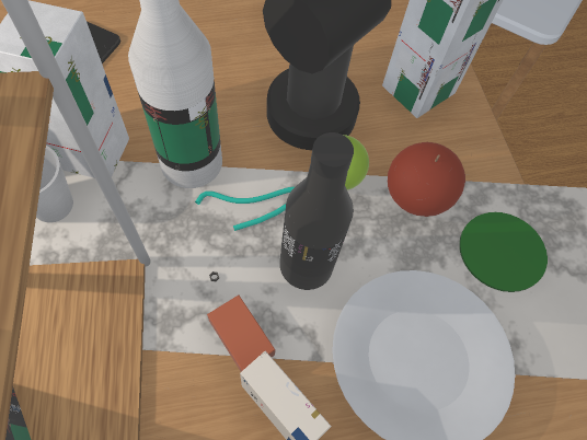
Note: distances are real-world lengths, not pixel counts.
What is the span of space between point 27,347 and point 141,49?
1.051ft

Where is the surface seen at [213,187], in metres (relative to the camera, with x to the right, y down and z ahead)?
(-0.097, -0.039, 0.634)

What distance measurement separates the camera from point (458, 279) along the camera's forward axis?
60.3 centimetres

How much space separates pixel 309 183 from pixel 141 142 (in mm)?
316

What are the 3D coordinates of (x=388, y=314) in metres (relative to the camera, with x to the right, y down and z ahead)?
(0.100, 0.100, 0.575)

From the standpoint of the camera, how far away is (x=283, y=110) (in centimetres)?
64.8

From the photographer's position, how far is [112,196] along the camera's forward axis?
439 mm

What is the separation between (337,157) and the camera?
38.9 centimetres

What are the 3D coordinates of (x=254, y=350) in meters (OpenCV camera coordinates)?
(-0.039, 0.129, 0.526)

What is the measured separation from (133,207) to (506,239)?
432mm

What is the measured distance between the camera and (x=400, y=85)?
27.05 inches

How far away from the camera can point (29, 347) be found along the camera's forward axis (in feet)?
1.734

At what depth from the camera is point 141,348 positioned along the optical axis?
0.541 m

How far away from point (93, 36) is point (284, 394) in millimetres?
548

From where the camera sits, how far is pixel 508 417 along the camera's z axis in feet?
1.780

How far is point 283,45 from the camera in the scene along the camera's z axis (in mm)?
545
